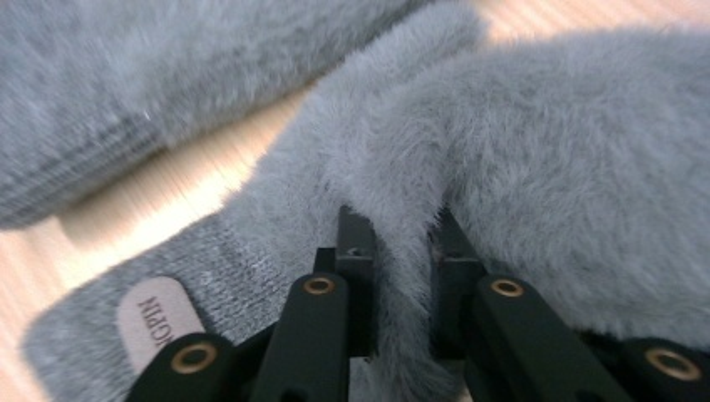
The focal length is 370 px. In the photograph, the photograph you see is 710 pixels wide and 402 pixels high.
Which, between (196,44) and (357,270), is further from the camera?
(196,44)

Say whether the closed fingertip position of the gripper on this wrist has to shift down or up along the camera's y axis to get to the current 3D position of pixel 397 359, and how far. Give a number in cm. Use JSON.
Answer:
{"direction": "down", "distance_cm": 2.8}

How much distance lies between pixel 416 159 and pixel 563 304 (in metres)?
0.050

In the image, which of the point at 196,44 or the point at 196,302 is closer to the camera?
the point at 196,302

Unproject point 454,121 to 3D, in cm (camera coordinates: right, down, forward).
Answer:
(2.6, -2.1, 9.5)

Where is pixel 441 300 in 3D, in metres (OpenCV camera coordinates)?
(0.018, 0.021, 0.075)

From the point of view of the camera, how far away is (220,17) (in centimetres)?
11.6

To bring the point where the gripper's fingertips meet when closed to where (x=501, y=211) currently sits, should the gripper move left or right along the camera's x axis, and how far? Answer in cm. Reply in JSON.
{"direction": "right", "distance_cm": 2.9}

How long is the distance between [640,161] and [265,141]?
0.116 m

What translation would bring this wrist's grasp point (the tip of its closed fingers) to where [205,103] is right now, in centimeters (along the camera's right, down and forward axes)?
(-5.9, -3.9, 0.9)

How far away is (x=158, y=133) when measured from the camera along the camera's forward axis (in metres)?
0.121

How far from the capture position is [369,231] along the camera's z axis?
8.4cm

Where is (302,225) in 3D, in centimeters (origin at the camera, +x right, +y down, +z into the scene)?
(-1.4, 0.6, 9.5)

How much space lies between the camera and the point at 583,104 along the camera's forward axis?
0.317 feet

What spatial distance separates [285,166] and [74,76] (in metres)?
0.076

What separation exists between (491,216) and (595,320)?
34mm

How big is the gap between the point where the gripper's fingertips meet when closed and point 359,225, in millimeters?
27

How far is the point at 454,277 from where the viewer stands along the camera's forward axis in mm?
74

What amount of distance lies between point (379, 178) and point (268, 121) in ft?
0.213

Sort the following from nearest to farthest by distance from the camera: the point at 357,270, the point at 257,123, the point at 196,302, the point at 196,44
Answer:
the point at 357,270 → the point at 196,302 → the point at 196,44 → the point at 257,123

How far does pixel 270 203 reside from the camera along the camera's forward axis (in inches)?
3.91

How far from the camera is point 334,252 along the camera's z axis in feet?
0.277

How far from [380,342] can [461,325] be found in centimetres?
1.8

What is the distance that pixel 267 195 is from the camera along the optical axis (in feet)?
0.332

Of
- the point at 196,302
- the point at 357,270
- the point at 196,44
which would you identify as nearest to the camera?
the point at 357,270

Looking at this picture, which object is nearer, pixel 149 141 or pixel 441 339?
pixel 441 339

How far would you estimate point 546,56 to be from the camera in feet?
0.326
